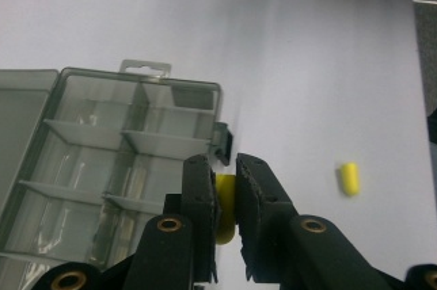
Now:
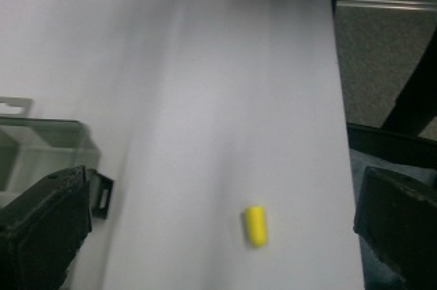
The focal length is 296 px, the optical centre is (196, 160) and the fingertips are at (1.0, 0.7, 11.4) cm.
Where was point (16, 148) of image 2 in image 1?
[147, 105]
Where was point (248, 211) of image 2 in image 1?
[344, 167]
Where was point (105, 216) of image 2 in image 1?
[228, 164]
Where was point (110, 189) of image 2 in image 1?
[232, 141]
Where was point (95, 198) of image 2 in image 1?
[225, 147]
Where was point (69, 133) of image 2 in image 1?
[203, 94]
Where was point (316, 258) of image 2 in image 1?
[399, 206]
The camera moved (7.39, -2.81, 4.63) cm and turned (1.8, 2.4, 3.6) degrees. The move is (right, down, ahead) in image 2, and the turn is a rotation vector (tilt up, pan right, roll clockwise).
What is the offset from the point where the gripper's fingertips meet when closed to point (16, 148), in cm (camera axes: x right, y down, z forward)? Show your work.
Same point in image 1: (147, 105)
Lens distortion: small
With the camera's turn undone = (147, 105) rotated by (-1.8, -2.4, -3.6) degrees = (131, 118)
Parallax in x = 131 − 16 = 115 px
Pixels from centre = 131 − 196 = -65 px
Depth = (focal length × move right − pixels from centre × move ahead) ÷ parallax = (296 × 7.39 − (-65) × 4.63) ÷ 115 = (2187.44 − (-300.95)) ÷ 115 = 2488.39 ÷ 115 = 21.6 cm
Right of the camera = (x − centre x) × depth ÷ focal length = (16 − 196) × 21.6 ÷ 296 = -13.1 cm
Down from the camera = (y − centre y) × depth ÷ focal length = (148 − 160) × 21.6 ÷ 296 = -0.9 cm
From the fingertips = (right, down, depth) − fingertips = (-13.1, -0.9, 21.6) − (1.0, 0.7, 11.4) = (-14.1, -1.6, 10.2) cm
Between the fingers? no
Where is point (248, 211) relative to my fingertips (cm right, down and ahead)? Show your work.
Same point in image 1: (344, 167)
Lens distortion: small
With the camera's turn undone = (344, 167) rotated by (-1.8, -2.4, -3.6) degrees = (329, 167)
Parallax in x = 329 − 248 = 81 px
Pixels from centre = 329 − 196 = 133 px
Depth = (focal length × move right − pixels from centre × move ahead) ÷ parallax = (296 × 7.39 − 133 × 4.63) ÷ 81 = (2187.44 − 615.79) ÷ 81 = 1571.65 ÷ 81 = 19.4 cm
Right of the camera = (x − centre x) × depth ÷ focal length = (248 − 196) × 19.4 ÷ 296 = 3.4 cm
Down from the camera = (y − centre y) × depth ÷ focal length = (211 − 160) × 19.4 ÷ 296 = 3.3 cm
From the fingertips = (right, down, depth) − fingertips = (3.4, 3.3, 19.4) − (1.0, 0.7, 11.4) = (2.4, 2.6, 8.0) cm
Between the fingers? no
